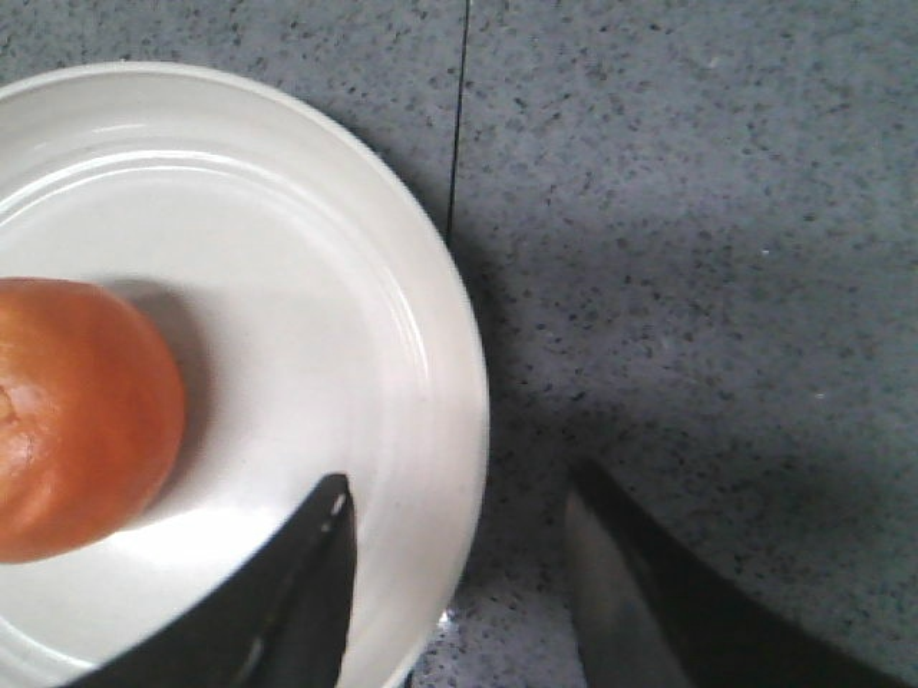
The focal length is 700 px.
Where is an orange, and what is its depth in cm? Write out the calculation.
Location: (91, 383)
Opposite edges: (92, 285), (92, 541)
Apparent span = 541 − 285 = 256 px
Actual span ≈ 6.4 cm
Distance from the camera = focal length × actual span / apparent span = 700 × 6.4 / 256 = 17.5 cm
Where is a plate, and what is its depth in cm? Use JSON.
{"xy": [190, 189], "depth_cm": 22.3}
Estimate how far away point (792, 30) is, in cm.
22.6
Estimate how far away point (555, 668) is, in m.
0.200
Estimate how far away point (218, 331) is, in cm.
22.0
